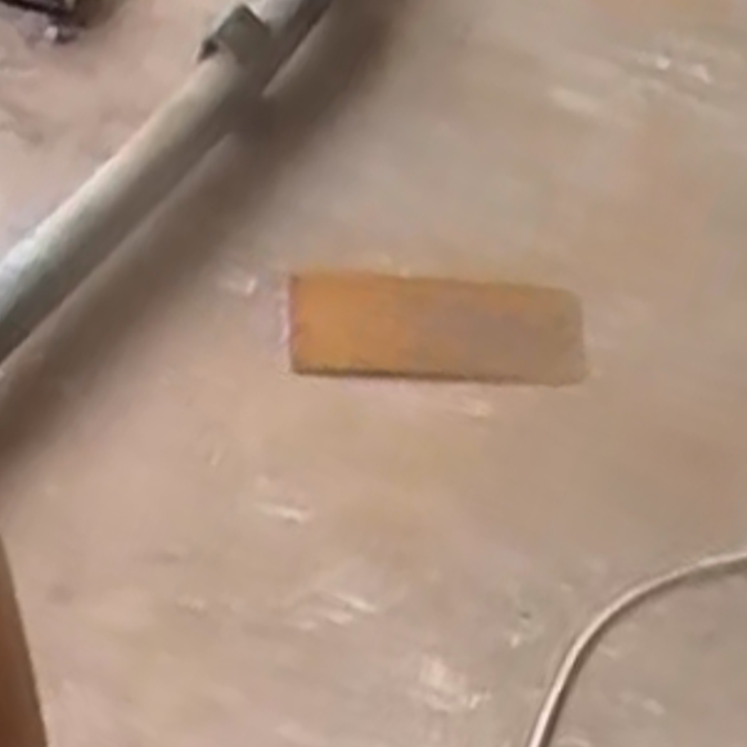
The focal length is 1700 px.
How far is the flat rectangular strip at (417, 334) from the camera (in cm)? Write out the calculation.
Endpoints: (286, 322), (583, 336)
Real size ≈ 29.2 cm
Size in pixels = √((583 - 286)² + (336 - 322)²) = 297 px
Depth = focal length · real size / size in pixels = 1700 · 29.2 / 297 = 167.1 cm
